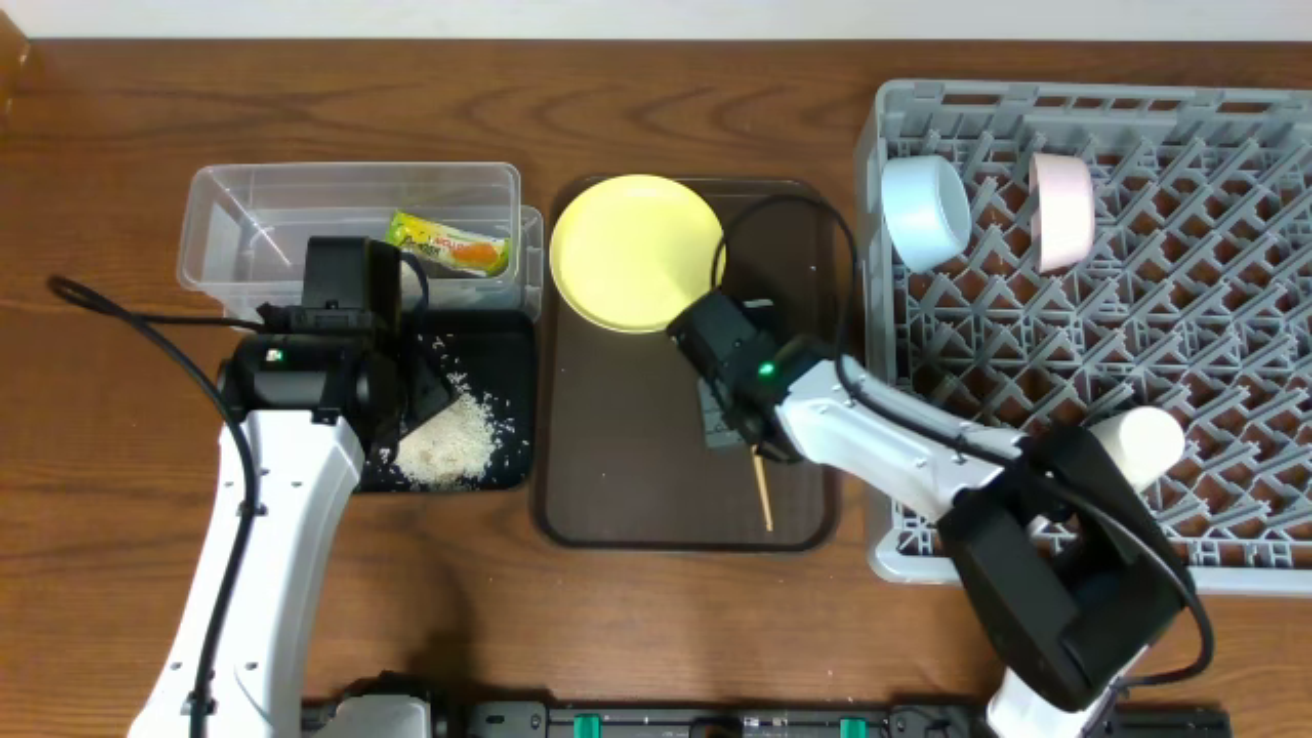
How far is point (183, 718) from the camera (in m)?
0.412
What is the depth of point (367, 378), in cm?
53.2
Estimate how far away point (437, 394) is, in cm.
70.6
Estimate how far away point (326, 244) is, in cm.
58.5
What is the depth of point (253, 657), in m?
0.429
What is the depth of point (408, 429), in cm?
70.7
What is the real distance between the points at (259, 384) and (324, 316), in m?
0.080
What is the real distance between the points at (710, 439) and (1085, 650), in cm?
41.2
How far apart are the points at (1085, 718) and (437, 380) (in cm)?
49.2
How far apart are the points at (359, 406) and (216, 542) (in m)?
0.107
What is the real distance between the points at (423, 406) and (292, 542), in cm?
24.6
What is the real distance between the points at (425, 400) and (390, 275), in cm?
12.3
